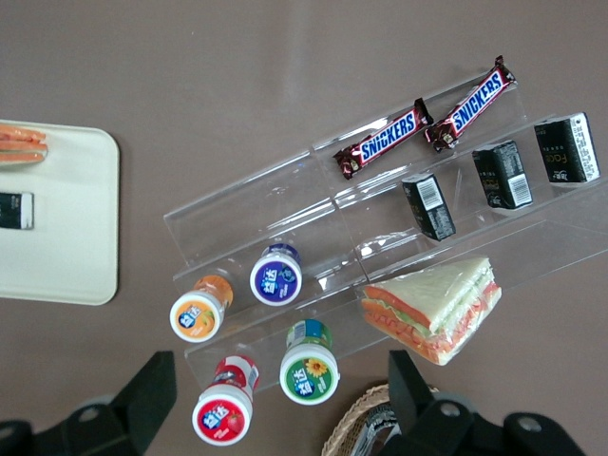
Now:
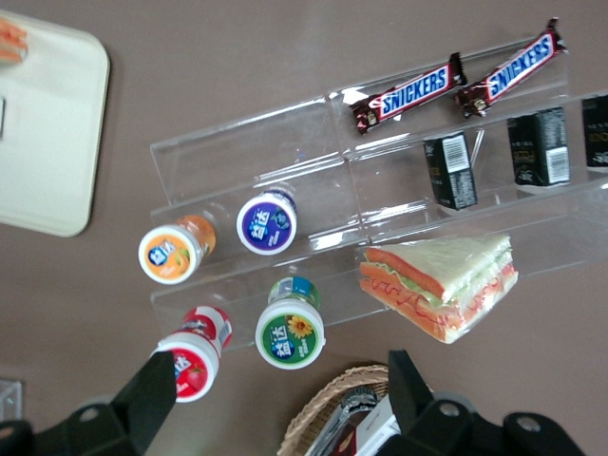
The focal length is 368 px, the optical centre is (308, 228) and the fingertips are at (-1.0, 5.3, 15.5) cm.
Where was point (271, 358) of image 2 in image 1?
[296, 397]
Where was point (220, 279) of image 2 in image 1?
[242, 330]
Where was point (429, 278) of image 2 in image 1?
[418, 312]
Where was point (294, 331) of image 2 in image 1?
[312, 371]
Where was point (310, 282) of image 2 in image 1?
[320, 322]
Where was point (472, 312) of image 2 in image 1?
[460, 334]
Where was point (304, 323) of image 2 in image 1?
[319, 364]
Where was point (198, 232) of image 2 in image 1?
[216, 291]
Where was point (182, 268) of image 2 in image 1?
[209, 327]
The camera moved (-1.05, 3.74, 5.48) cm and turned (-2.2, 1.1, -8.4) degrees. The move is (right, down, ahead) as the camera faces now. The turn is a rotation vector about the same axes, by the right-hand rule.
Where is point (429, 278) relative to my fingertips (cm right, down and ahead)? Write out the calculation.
Same point in image 1: (418, 312)
Lens distortion: small
Without the rotation = (418, 312) rotated by (2.2, -1.1, 8.4) degrees = (397, 311)
Shift in y = 311 - 278 = 33 px
Pixels from centre = 311 - 228 = 83 px
Depth = (focal length × move down - pixels from centre × move ahead) / shift = (368 × 3.74 - 83 × 5.48) / 33 = (1376.32 - 454.84) / 33 = 921.48 / 33 = 27.9 cm
Right of the camera = (x - centre x) × depth / focal length = (429 - 308) × 27.9 / 368 = 9.2 cm
Down from the camera = (y - centre y) × depth / focal length = (278 - 228) × 27.9 / 368 = 3.8 cm
From the fingertips = (right, down, depth) - fingertips = (9.2, 3.8, 27.9) - (-1.0, 5.3, 15.5) = (10.2, -1.5, 12.4) cm
Between the fingers? no
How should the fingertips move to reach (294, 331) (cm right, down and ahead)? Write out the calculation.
Same point in image 1: (312, 371)
Lens distortion: small
Without the rotation = (312, 371) rotated by (2.2, -1.1, 8.4) degrees = (285, 354)
Shift in y = 354 - 331 = 23 px
Pixels from centre = 354 - 228 = 126 px
Depth = (focal length × move down - pixels from centre × move ahead) / shift = (368 × 3.74 - 126 × 5.48) / 23 = (1376.32 - 690.48) / 23 = 685.84 / 23 = 29.8 cm
Right of the camera = (x - centre x) × depth / focal length = (294 - 308) × 29.8 / 368 = -1.1 cm
Down from the camera = (y - centre y) × depth / focal length = (331 - 228) × 29.8 / 368 = 8.3 cm
From the fingertips = (right, down, depth) - fingertips = (-1.1, 8.3, 29.8) - (-1.0, 5.3, 15.5) = (-0.1, 3.0, 14.3) cm
Between the fingers? no
